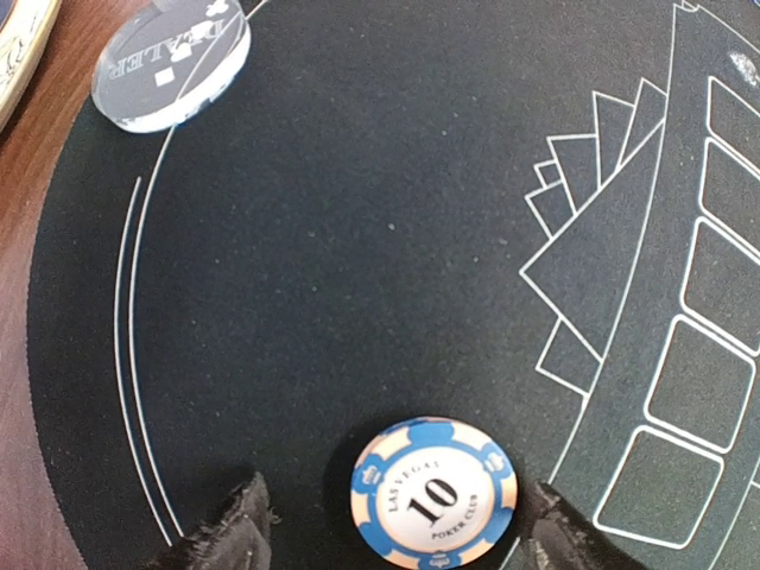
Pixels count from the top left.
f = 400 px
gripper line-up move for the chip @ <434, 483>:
right 0.9 cm and up 1.1 cm
